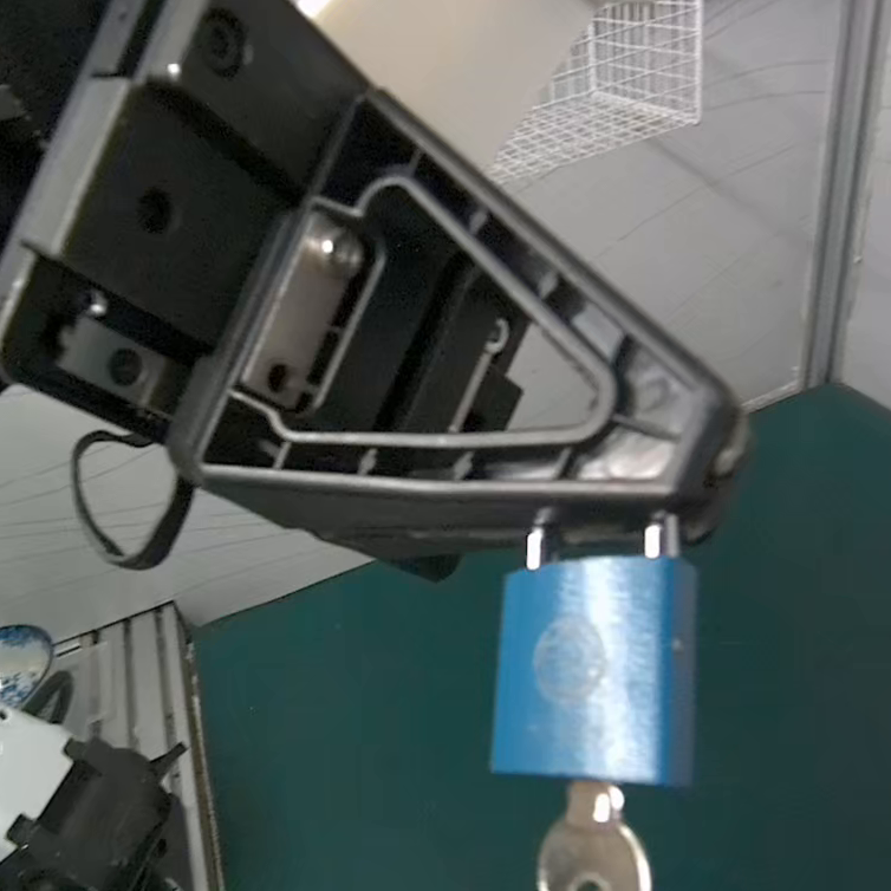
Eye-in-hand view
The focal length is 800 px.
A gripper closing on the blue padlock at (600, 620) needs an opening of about 0.9 inches.
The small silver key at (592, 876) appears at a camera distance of 3.7 inches.
